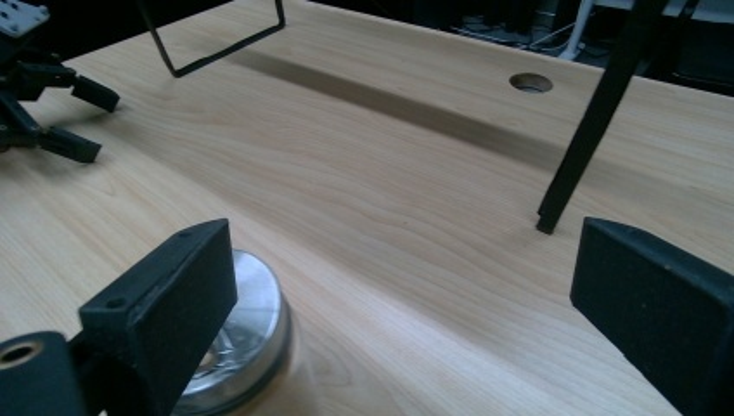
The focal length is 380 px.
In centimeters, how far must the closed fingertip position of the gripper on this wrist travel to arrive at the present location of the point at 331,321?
14.7

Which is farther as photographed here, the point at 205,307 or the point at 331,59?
the point at 331,59

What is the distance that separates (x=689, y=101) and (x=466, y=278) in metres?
0.351

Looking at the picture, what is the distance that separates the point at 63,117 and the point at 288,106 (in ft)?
0.851

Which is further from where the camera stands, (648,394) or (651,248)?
(648,394)

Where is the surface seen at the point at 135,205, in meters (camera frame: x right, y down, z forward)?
(-0.198, -0.003, 0.322)

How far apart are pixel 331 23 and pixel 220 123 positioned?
0.946ft

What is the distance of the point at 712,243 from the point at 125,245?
44.0 cm

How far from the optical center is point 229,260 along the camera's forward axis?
0.295 ft

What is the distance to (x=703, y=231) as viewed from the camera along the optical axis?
0.281 m

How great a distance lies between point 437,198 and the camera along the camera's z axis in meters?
0.314

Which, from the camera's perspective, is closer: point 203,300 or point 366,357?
point 203,300

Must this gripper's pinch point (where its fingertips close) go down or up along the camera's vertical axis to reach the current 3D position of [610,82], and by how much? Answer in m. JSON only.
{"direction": "up", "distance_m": 0.073}

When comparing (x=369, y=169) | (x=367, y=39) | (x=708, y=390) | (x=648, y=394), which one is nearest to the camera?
(x=708, y=390)

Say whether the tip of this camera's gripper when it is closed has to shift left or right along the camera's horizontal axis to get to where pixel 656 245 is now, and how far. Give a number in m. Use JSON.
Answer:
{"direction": "right", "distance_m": 0.050}

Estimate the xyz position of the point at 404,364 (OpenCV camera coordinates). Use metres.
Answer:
(0.022, 0.091, 0.218)

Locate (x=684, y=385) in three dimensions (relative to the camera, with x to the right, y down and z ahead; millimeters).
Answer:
(57, 32, 67)

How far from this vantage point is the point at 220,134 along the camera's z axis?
0.392 meters

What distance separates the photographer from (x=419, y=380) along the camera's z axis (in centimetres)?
21.2

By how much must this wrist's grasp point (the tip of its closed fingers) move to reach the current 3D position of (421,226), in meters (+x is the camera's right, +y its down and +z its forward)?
(0.034, 0.007, 0.180)

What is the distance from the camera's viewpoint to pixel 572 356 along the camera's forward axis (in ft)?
0.714

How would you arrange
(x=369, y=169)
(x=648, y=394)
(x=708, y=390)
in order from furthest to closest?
(x=369, y=169)
(x=648, y=394)
(x=708, y=390)

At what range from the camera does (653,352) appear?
7.3 centimetres

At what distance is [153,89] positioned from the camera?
46.5cm

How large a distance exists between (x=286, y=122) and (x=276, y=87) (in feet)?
0.261

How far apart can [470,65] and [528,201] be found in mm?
241

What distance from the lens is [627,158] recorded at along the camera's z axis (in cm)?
34.4
